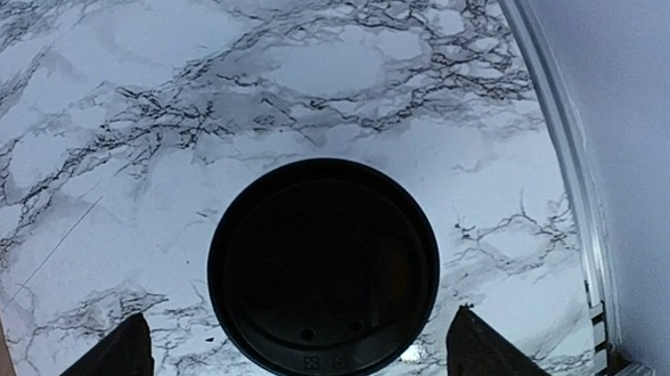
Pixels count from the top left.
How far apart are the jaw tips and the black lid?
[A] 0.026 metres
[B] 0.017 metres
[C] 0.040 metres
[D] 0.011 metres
C
